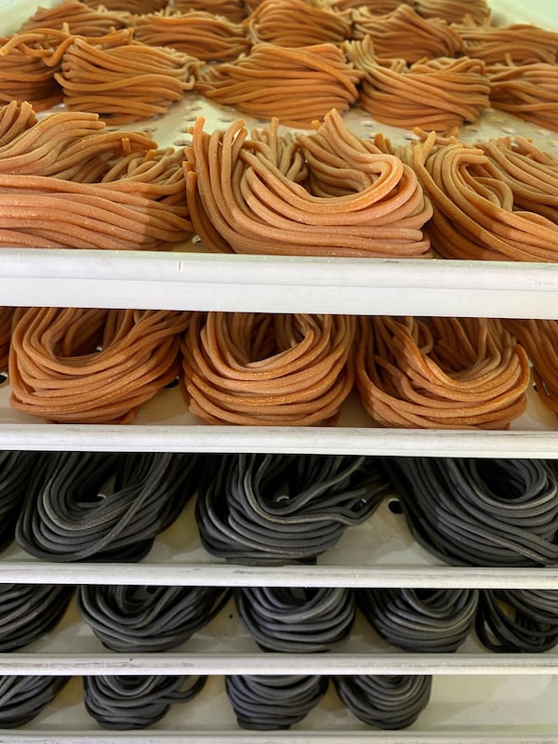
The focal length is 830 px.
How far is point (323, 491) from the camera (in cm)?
48.7
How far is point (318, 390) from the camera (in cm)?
44.7
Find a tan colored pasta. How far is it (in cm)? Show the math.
Pixel: (308, 211)
Edge pixels: (187, 179), (431, 211)
Size in the image = sqrt((431 - 187)**2 + (211 - 179)**2) = 246 px
Real size ~ 13.0 cm
Depth = focal length * real size / size in the image = 830 * 13.0 / 246 = 43.9 cm
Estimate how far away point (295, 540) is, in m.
0.475
